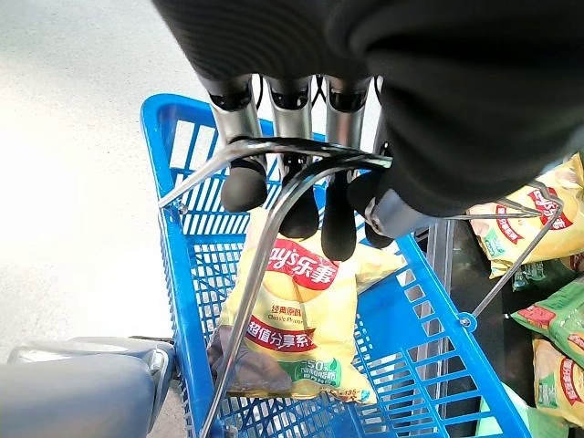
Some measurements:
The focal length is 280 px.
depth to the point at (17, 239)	24.7 in
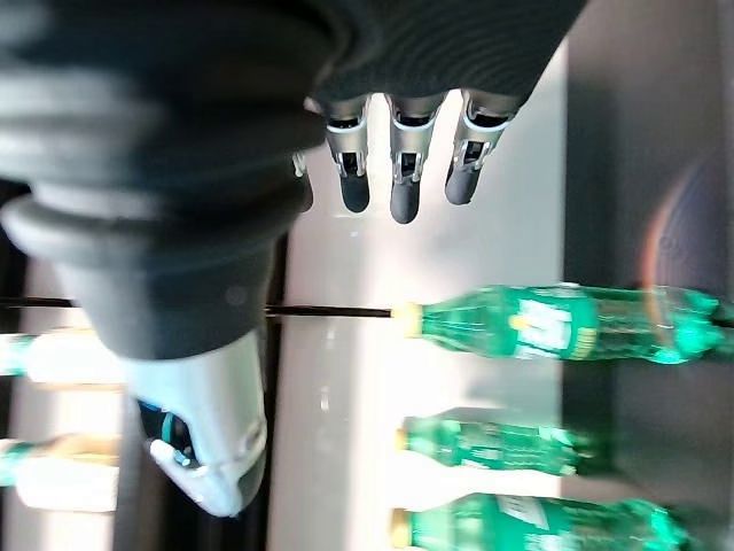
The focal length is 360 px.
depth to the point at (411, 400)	17.5 in
